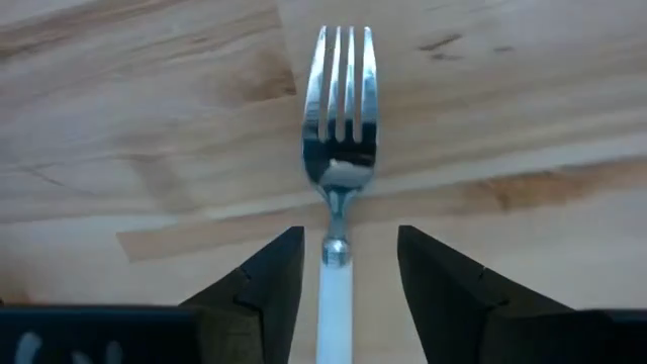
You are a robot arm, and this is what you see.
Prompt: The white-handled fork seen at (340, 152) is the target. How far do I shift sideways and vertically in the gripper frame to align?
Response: left: 0.2 inches and up: 1.1 inches

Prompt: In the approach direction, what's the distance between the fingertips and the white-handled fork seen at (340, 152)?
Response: 0.3 inches

